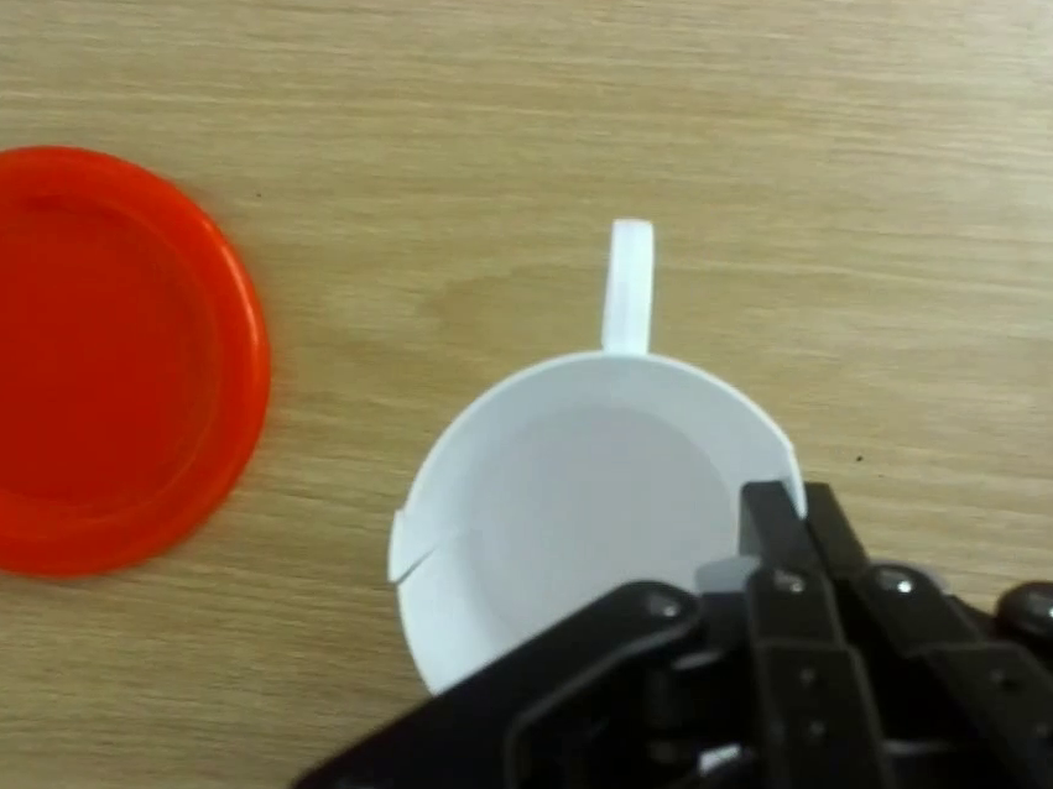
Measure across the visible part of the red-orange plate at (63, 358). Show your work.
Real size ≈ 13.7 cm
Edges: (56, 147), (56, 576)
Size in pixels = 576 - 147 = 429 px
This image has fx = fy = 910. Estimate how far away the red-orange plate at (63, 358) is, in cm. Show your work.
Distance = focal length × real size / size in pixels = 910 × 13.7 / 429 = 29.1 cm
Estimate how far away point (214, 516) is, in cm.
29.7
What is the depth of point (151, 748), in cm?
29.7
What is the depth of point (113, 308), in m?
0.292
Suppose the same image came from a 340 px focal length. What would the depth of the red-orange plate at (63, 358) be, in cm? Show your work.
Distance = focal length × real size / size in pixels = 340 × 13.7 / 429 = 10.9 cm
